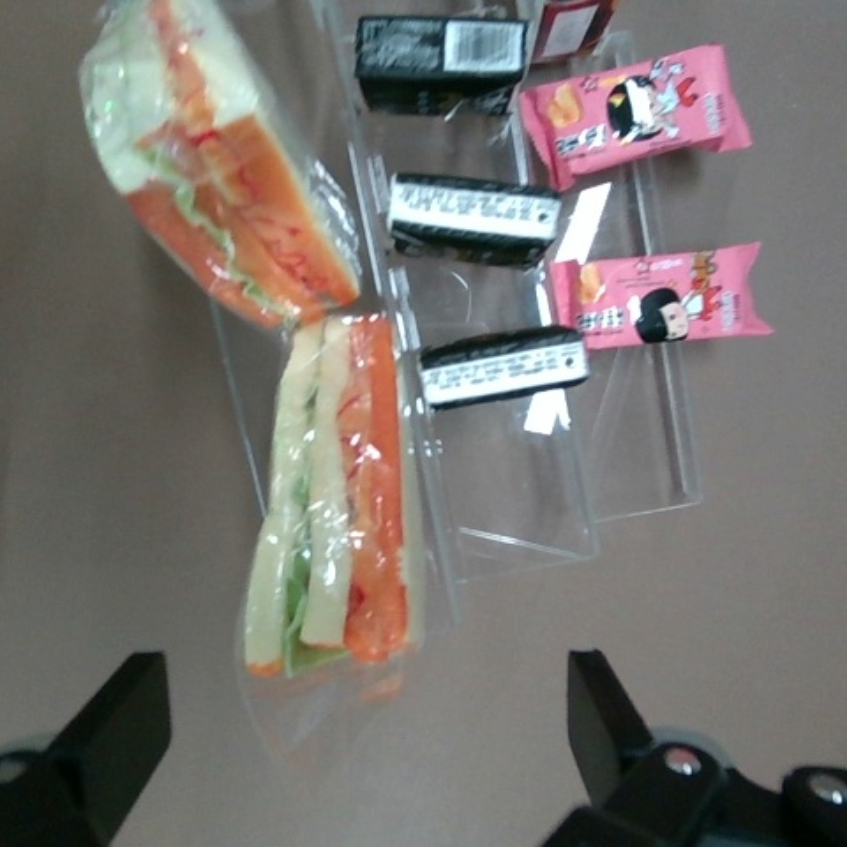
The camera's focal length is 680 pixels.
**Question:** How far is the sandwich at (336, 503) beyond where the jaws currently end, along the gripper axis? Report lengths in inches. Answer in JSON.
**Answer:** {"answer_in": 3.0}

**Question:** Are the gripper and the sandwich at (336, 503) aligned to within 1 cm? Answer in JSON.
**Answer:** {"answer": false}

